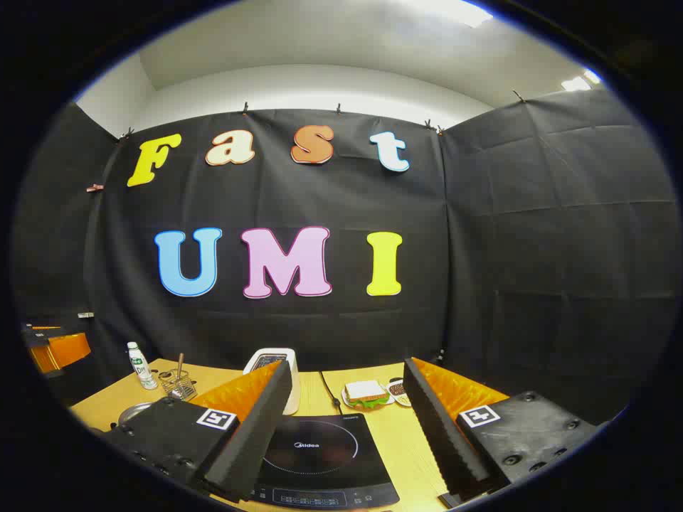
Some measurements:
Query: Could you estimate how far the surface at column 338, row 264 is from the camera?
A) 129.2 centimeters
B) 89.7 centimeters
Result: B)
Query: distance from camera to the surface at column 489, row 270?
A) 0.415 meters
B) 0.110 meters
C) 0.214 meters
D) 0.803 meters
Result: D)
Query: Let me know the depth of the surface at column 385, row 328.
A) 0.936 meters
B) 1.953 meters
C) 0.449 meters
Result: A)
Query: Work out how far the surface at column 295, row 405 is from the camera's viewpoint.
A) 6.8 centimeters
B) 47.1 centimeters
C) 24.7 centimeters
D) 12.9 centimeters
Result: B)
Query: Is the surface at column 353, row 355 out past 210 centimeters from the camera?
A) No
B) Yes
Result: A)
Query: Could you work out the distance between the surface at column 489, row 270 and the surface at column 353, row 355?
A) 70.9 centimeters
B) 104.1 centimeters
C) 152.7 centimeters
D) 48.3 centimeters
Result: A)
